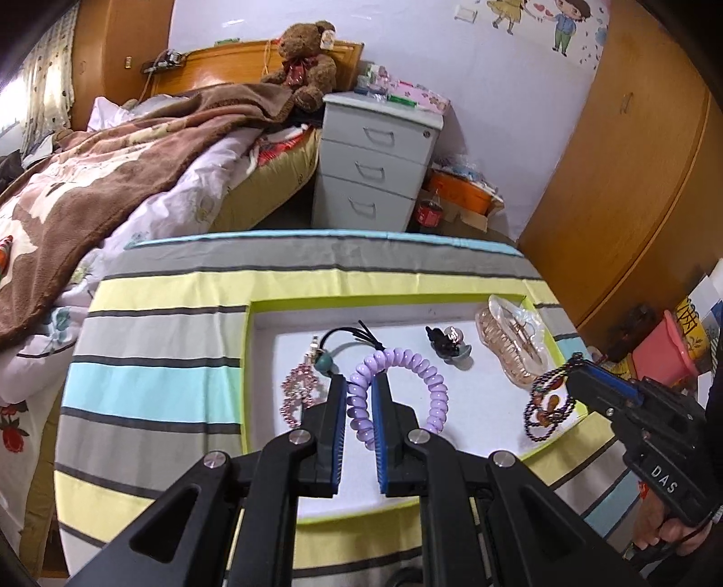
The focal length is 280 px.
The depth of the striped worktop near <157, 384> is 6.5 inches.
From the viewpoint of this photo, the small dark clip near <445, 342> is 8.7 inches away.
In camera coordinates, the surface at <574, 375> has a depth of 5.1 inches.
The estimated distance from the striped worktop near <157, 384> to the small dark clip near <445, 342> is 9.1 inches.
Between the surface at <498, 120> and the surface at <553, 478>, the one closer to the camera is the surface at <553, 478>.
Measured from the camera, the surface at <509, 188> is 45.3 inches away.
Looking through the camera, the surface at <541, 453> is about 7.2 inches away.
